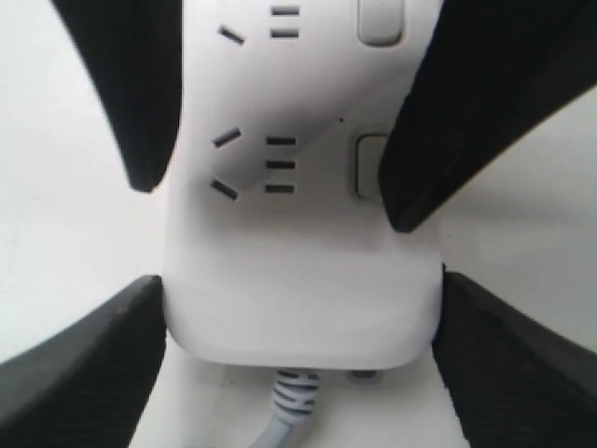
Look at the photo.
Prompt: Find the depth of the end switch @ (365, 166). Roughly is fine.
Response: 0.11 meters.

Prompt: Find the depth of pixel (398, 382). Roughly is fine.
Response: 0.14 meters.

Prompt: Find the depth of pixel (249, 305). Roughly is fine.
Response: 0.11 meters.

